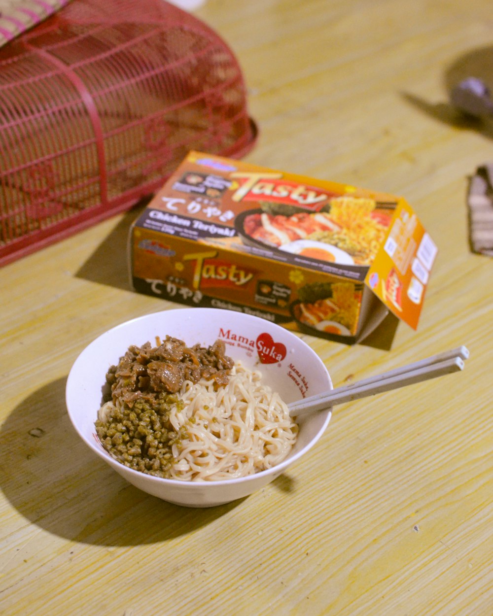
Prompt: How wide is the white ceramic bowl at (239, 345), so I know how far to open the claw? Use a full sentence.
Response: The true width of the white ceramic bowl at (239, 345) is 17.0 cm.

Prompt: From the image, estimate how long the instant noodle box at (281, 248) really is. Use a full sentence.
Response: The length of the instant noodle box at (281, 248) is about 22.0 cm.

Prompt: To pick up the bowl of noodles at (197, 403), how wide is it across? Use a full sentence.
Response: The width across the bowl of noodles at (197, 403) works out to 16.3 cm.

